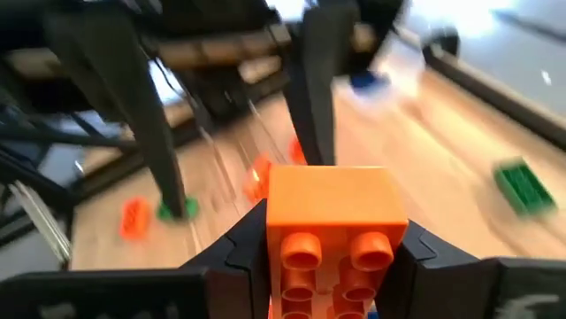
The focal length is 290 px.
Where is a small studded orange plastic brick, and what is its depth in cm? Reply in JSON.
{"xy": [337, 217], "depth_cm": 6.7}
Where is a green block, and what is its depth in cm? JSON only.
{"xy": [525, 193], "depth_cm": 32.9}
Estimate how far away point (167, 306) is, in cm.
3.7
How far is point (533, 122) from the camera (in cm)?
39.3
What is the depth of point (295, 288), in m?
0.08
